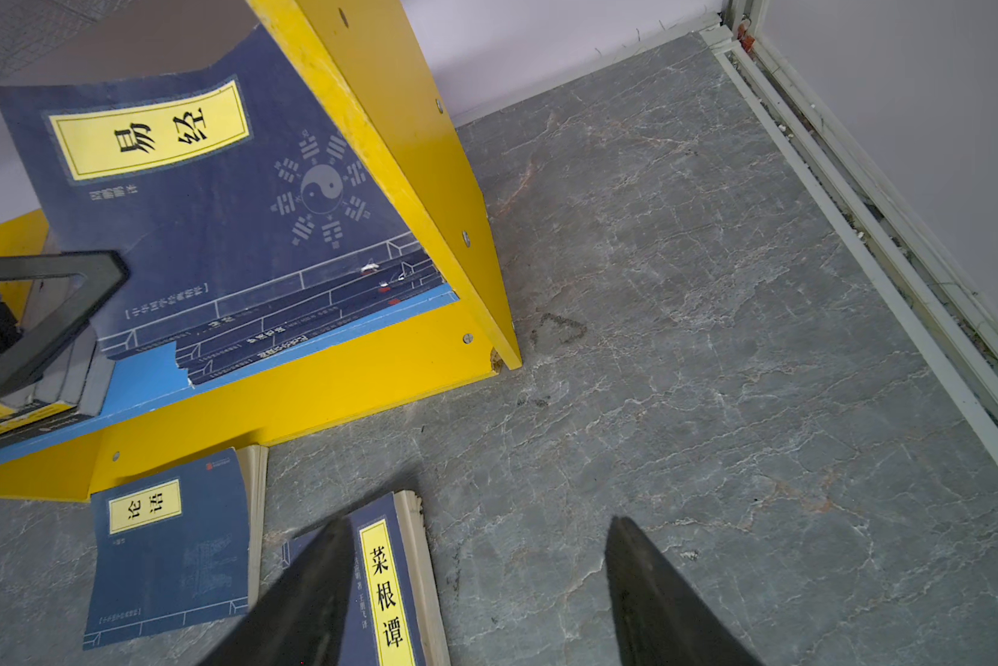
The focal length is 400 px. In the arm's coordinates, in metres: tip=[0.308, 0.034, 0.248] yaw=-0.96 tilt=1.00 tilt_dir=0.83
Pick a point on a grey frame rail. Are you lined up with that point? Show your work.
Grey frame rail: pixel (894, 275)
Spot straight below the gripper: (578, 548)
Error right in the picture: about 0.253 m
Error up in the picture: about 0.172 m
Picture right, in the arm's axes = (cos(yaw), sin(yaw)) = (cos(-0.96), sin(-0.96)) = (0.574, -0.819)
Picture up, in the arm's axes = (-sin(yaw), cos(yaw)) = (0.819, 0.574)
Move = error right * picture right + error up * picture up = 0.253 * (0.574, -0.819) + 0.172 * (0.819, 0.574) = (0.286, -0.108) m
Goal = tip + move = (0.308, 0.034) + (0.286, -0.108) = (0.594, -0.074) m
Distance to move = sqrt(0.286^2 + (-0.108)^2) = 0.306 m
Lined up (within 0.02 m)? 0.306 >= 0.02, so no
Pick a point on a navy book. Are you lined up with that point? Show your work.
Navy book: pixel (220, 194)
Spot straight below the gripper: (578, 548)
Error right in the picture: about -0.156 m
Error up in the picture: about 0.158 m
Picture right, in the arm's axes = (cos(yaw), sin(yaw)) = (cos(-0.96), sin(-0.96)) = (0.574, -0.819)
Picture up, in the arm's axes = (-sin(yaw), cos(yaw)) = (0.819, 0.574)
Move = error right * picture right + error up * picture up = -0.156 * (0.574, -0.819) + 0.158 * (0.819, 0.574) = (0.040, 0.218) m
Goal = tip + move = (0.308, 0.034) + (0.040, 0.218) = (0.348, 0.252) m
Distance to move = sqrt(0.040^2 + 0.218^2) = 0.222 m
Lined up (within 0.02 m)? 0.222 >= 0.02, so no
